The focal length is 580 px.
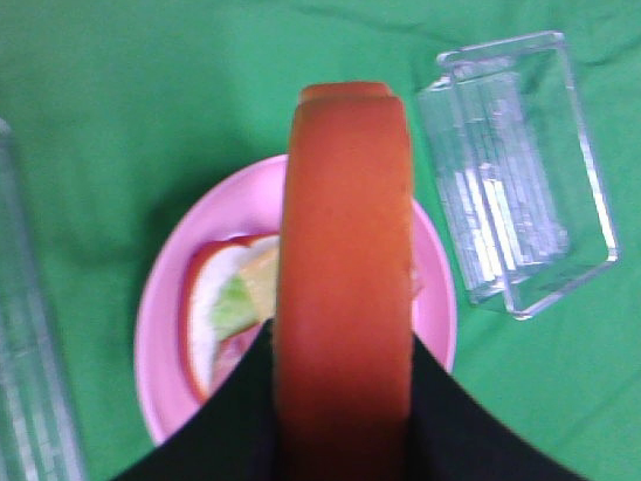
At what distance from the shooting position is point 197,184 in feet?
1.115

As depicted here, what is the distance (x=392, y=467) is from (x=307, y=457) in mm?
11

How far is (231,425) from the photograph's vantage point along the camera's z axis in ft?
0.263

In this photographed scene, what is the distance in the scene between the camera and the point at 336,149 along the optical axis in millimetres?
80

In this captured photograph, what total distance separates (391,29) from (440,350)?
23.6 centimetres

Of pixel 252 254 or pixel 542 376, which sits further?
pixel 542 376

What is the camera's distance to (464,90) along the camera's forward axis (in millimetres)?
460

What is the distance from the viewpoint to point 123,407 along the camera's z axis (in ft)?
1.014

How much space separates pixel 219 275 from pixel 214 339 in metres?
0.034

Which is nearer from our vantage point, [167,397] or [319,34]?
[167,397]

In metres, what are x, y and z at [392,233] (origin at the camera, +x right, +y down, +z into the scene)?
(0.010, -0.001, 0.076)

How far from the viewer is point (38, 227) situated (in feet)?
0.967

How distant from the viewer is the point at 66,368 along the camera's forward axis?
0.972 feet

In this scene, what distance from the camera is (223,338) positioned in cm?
31.3

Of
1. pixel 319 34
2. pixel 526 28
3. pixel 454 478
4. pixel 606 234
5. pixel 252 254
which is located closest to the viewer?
pixel 454 478

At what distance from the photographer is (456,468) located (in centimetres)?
6.9

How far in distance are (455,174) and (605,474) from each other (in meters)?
0.306

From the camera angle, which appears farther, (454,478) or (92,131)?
(92,131)

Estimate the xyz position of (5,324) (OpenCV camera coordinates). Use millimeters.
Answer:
(-149, 39, 281)

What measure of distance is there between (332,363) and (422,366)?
0.082 ft

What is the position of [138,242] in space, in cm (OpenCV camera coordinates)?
(-9.9, 0.1, 32.0)

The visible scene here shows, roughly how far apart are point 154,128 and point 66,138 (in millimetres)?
47

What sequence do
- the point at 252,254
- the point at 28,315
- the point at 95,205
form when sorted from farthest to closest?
the point at 252,254 → the point at 95,205 → the point at 28,315
